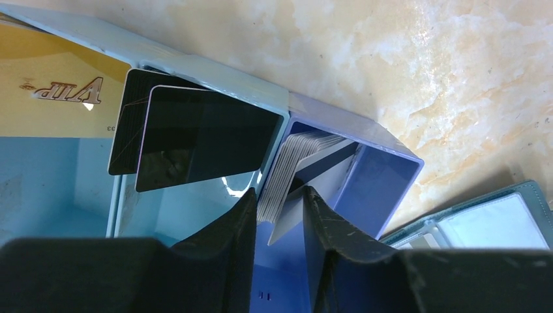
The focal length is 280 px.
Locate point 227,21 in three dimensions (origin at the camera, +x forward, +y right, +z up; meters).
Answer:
(0.186, -0.035, 0.090)

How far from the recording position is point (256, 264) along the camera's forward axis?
0.864 feet

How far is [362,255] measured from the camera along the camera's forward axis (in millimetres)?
67

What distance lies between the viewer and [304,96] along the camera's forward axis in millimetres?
197

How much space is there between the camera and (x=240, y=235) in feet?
0.283

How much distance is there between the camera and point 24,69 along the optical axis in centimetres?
13.5

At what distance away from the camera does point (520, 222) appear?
21.6cm

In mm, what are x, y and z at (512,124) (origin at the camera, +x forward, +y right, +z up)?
(206, 171, 24)

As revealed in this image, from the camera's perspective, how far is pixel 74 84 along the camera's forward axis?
14.9 cm

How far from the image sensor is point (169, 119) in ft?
0.413

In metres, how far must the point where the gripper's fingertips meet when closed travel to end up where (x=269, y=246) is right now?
0.125

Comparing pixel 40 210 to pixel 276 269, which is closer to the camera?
pixel 40 210

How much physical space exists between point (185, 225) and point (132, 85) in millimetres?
161

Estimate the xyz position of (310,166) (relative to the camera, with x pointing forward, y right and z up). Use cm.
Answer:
(14.7, 1.5, -0.5)

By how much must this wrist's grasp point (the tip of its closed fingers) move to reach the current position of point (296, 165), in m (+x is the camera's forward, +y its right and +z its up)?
(-0.008, 0.008, 0.015)

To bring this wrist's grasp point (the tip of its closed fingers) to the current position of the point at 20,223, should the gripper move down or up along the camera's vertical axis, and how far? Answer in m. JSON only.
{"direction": "down", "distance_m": 0.029}

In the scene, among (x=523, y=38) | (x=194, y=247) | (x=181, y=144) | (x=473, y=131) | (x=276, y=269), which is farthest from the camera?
(x=276, y=269)

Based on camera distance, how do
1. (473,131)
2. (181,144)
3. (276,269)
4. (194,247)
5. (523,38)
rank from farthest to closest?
(276,269) > (473,131) > (523,38) > (181,144) > (194,247)

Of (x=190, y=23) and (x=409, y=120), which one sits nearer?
(x=190, y=23)

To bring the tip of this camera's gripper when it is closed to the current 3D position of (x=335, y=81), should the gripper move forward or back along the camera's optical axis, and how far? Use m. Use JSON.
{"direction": "forward", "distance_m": 0.050}

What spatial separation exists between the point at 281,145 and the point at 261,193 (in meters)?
0.029

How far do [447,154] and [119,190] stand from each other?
0.751ft

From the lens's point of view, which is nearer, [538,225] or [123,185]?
[123,185]

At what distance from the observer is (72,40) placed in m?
0.129

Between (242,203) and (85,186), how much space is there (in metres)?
0.196

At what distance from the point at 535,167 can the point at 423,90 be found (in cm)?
11.5

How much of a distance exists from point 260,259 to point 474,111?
0.699 feet
